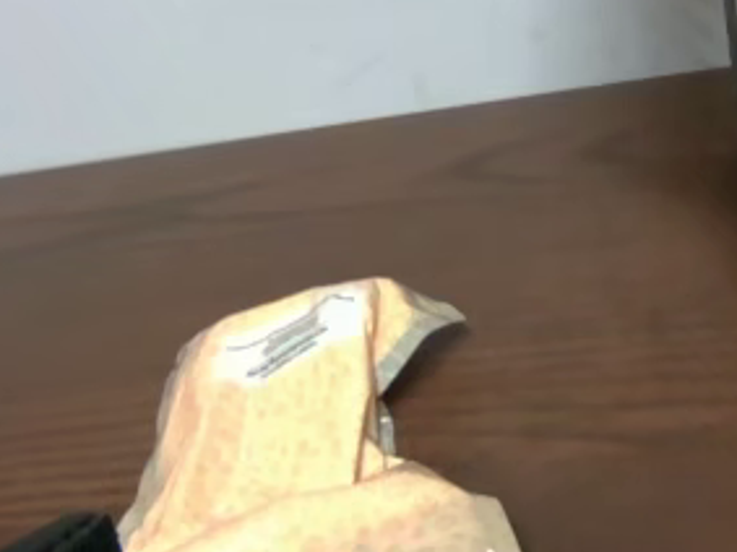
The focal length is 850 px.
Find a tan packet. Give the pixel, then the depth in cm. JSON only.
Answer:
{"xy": [324, 537], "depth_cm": 27.3}

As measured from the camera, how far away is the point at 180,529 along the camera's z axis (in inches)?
12.16

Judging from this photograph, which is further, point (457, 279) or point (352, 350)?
point (457, 279)

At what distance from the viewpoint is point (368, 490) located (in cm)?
28.1

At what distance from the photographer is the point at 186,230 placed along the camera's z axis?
547 millimetres

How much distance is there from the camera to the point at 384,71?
0.606 meters

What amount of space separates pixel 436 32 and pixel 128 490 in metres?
0.366

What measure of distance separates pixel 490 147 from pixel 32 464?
31.7 cm

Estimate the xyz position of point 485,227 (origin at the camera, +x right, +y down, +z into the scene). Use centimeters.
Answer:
(6.7, -2.7, 47.1)

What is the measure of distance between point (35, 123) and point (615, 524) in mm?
530

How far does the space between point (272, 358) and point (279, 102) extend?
0.305 meters

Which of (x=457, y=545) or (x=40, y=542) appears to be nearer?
(x=40, y=542)

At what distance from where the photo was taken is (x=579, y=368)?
358 mm

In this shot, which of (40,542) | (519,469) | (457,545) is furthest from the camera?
(519,469)

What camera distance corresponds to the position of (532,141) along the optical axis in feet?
1.784

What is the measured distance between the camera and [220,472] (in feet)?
1.083

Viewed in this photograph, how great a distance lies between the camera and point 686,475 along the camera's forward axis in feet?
0.976

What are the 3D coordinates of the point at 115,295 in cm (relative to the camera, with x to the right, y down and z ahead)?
(-13.5, 1.1, 50.0)
